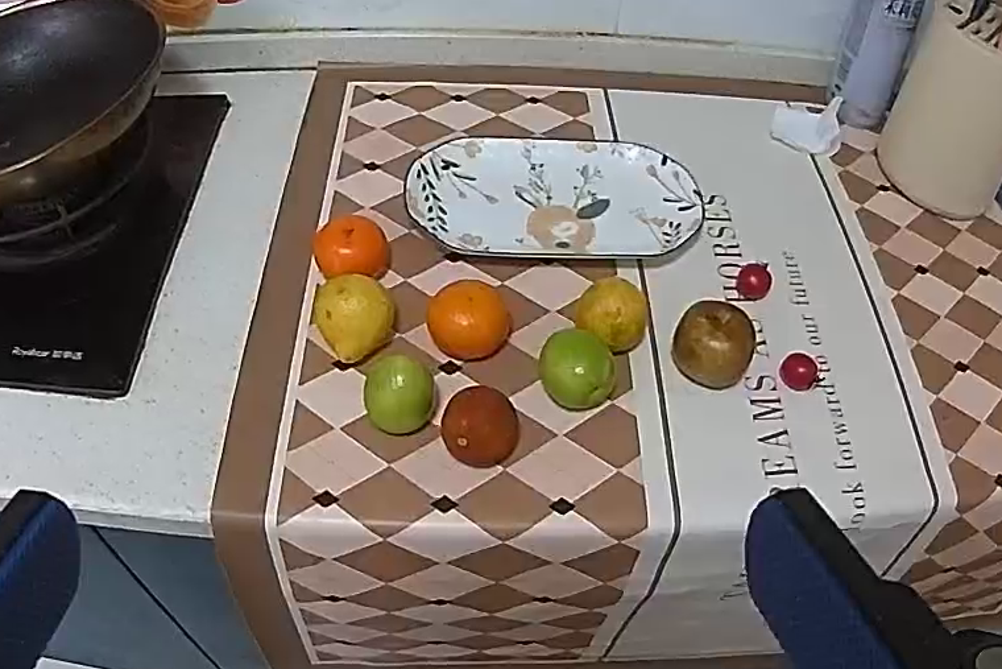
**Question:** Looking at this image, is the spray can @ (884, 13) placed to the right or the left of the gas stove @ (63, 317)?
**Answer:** right

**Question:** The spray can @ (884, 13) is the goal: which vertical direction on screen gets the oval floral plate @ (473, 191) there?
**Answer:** up

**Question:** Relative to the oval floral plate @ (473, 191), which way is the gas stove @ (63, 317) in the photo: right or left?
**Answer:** left

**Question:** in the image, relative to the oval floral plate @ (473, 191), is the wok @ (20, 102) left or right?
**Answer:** left

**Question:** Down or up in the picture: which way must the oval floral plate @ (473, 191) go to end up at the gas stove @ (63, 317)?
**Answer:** down

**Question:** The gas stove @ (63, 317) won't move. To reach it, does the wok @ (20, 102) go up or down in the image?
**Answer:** down

